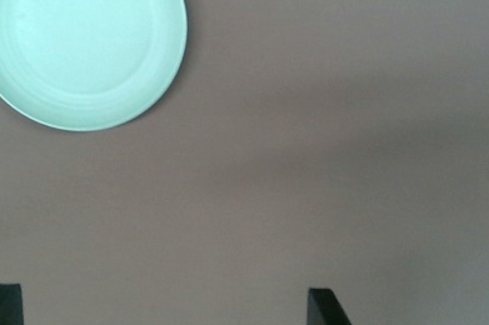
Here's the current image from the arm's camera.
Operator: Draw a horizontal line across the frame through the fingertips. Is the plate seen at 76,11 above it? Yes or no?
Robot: Yes.
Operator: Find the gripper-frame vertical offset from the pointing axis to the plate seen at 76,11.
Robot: Up: 13.5 centimeters.
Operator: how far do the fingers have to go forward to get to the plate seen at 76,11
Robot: 37.7 centimeters.
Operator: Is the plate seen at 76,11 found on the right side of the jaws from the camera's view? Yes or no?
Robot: No.
